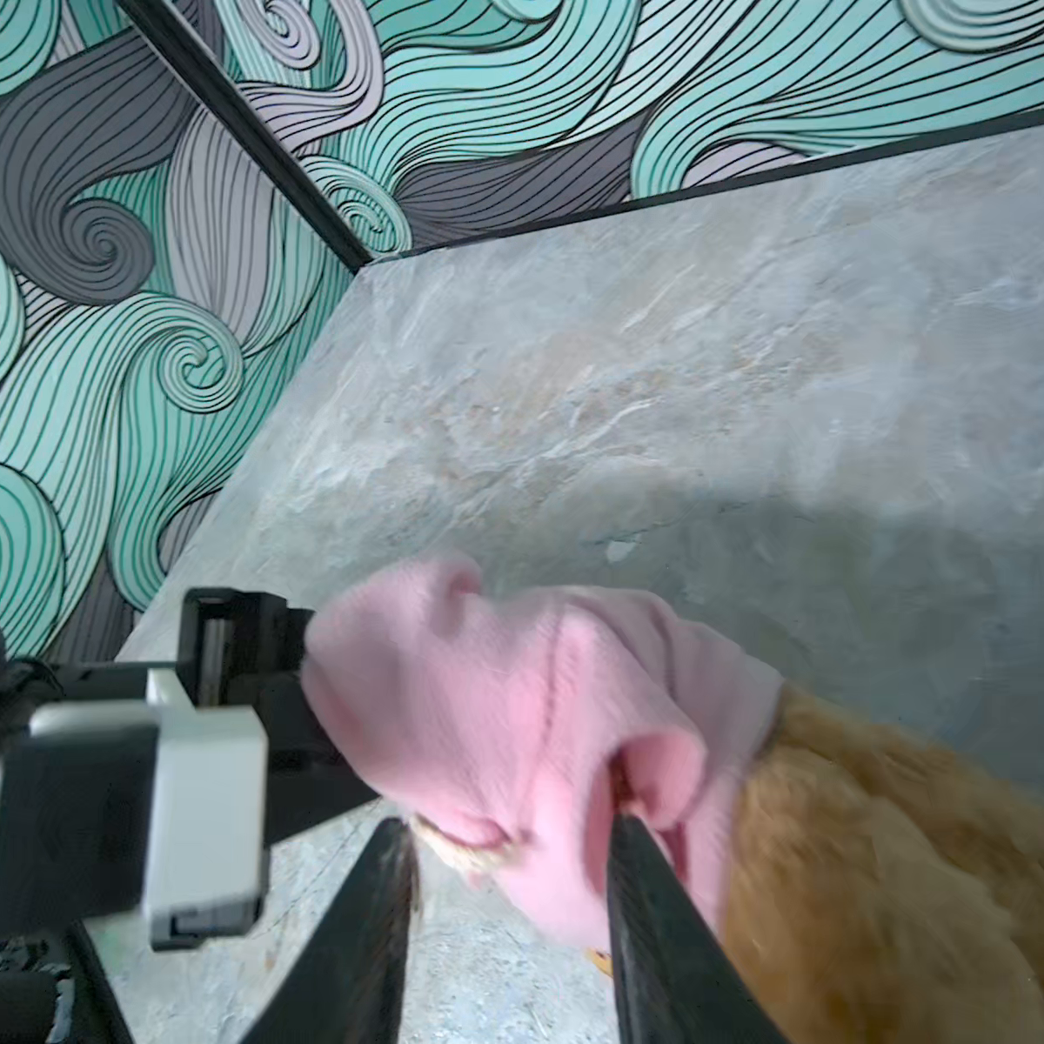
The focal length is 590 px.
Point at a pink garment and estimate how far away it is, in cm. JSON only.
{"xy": [484, 705], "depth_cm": 17.0}
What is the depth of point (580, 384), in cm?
46.4
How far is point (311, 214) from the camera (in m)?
0.802
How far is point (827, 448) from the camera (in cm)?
32.9
